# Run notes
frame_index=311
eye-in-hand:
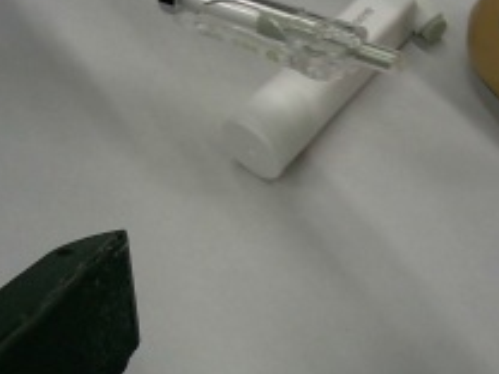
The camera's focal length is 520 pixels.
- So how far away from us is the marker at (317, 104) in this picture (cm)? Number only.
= 17.1
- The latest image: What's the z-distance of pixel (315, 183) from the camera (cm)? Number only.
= 17.5
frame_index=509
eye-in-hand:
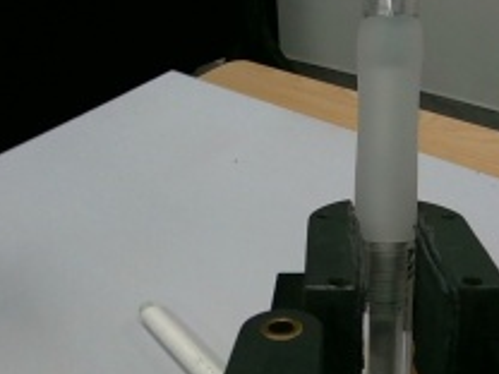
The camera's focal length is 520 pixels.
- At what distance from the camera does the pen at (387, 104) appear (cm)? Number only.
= 9.3
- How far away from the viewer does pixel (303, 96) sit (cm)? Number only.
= 59.5
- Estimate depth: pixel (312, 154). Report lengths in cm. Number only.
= 45.8
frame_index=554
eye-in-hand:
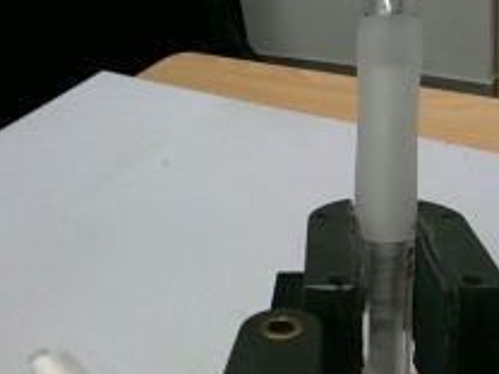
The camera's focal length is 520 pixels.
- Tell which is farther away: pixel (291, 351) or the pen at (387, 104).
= pen at (387, 104)
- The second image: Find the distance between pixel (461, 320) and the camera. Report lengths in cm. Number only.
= 6.9
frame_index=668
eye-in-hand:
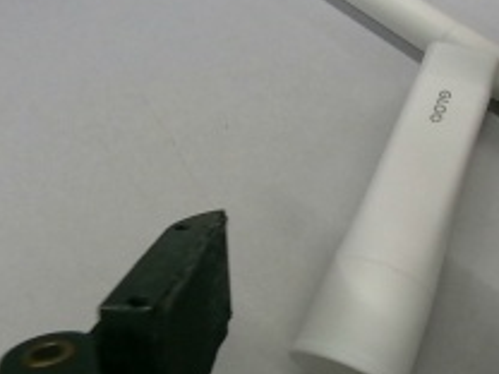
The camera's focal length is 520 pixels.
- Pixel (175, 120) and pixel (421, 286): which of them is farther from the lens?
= pixel (175, 120)
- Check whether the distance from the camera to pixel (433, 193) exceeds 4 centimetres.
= Yes
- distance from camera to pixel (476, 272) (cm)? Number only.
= 11.8
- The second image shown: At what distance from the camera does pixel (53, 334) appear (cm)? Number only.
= 34.8
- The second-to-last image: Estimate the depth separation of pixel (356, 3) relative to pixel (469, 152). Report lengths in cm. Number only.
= 117.2
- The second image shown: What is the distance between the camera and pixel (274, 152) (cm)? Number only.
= 47.2
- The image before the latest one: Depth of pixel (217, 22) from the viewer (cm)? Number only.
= 145.4
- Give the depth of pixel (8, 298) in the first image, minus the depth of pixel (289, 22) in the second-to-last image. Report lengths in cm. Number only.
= -158.9
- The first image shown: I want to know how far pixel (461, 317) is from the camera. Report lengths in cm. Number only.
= 14.3
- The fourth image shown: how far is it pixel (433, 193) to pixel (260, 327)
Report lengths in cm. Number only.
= 5.1
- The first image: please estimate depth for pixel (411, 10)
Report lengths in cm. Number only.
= 19.2
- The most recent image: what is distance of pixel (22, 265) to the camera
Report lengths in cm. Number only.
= 14.5
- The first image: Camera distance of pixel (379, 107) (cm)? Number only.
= 19.0
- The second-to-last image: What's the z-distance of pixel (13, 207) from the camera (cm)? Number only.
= 42.0
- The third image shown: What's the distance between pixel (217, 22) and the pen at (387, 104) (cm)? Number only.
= 143.0
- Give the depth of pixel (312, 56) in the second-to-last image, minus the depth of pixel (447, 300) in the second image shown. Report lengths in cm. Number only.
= 160.7
